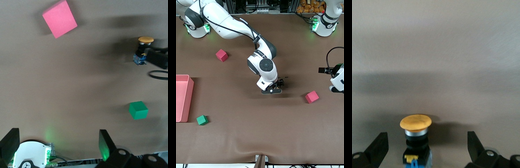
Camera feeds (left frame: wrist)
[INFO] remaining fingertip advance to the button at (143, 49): 24 centimeters
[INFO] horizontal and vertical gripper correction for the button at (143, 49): 23 centimeters right, then 15 centimeters up
